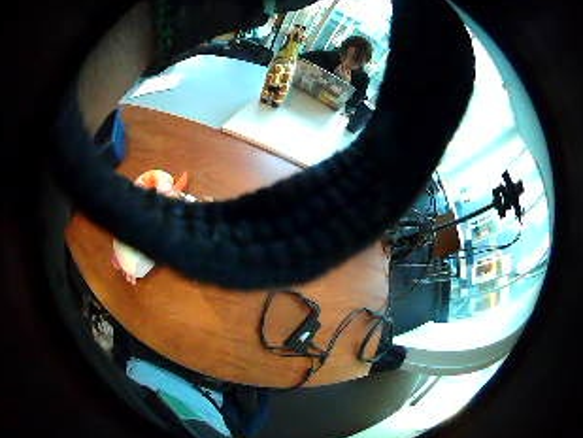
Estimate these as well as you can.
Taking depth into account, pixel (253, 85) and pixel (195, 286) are 0.848 metres apart.
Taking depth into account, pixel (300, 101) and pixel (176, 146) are 0.585 metres apart.
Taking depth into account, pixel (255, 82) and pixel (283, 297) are 0.941 metres apart.
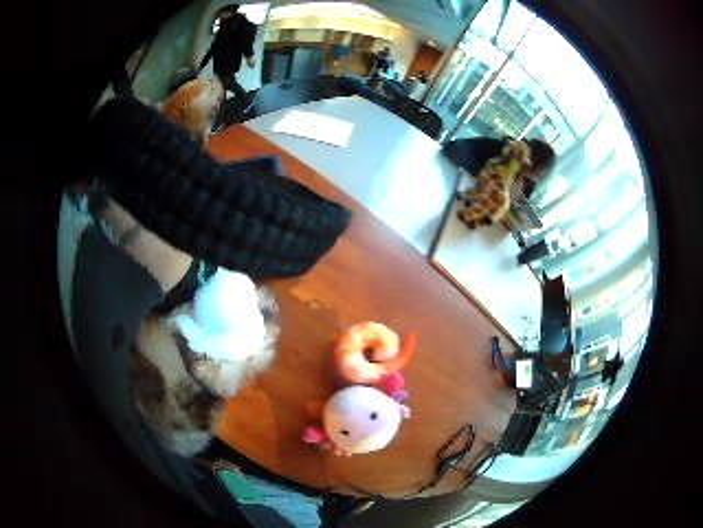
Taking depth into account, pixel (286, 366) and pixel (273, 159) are 0.394 metres apart.
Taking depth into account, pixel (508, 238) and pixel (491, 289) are 0.377 metres apart.
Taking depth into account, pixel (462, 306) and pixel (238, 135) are 0.910 metres apart.
